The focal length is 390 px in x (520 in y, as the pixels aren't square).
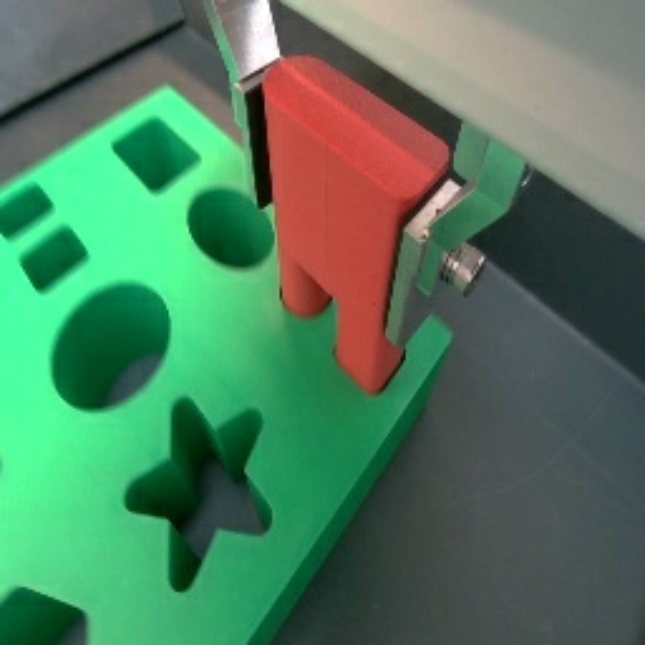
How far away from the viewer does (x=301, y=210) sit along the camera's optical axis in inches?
5.45

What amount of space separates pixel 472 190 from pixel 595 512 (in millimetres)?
172

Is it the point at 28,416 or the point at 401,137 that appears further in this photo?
the point at 28,416

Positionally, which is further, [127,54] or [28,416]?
[127,54]

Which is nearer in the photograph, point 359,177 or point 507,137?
point 507,137

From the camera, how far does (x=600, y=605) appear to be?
0.18 m

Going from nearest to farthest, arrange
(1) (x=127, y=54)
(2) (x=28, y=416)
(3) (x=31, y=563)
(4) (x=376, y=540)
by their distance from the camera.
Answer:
1. (3) (x=31, y=563)
2. (2) (x=28, y=416)
3. (4) (x=376, y=540)
4. (1) (x=127, y=54)

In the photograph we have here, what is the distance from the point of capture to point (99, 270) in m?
0.20

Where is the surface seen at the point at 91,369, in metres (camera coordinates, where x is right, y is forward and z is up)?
(-0.117, 0.205, -0.018)

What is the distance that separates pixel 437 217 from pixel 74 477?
0.15 m

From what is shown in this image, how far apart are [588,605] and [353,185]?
0.592ft

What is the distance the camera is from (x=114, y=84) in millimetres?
360

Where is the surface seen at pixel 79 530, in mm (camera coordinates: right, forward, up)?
(-86, 142, -57)

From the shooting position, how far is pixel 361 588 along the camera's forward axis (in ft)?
0.59

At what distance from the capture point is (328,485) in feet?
0.49

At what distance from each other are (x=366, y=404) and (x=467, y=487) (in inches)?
2.98

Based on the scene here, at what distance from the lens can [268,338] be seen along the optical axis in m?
0.18

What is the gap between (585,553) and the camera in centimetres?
18.6

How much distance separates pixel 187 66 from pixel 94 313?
253 millimetres

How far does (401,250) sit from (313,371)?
0.07 m

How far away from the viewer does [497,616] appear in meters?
0.17

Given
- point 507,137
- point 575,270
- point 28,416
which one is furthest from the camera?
point 575,270

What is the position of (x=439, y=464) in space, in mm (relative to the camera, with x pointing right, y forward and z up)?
(65, 205, -56)
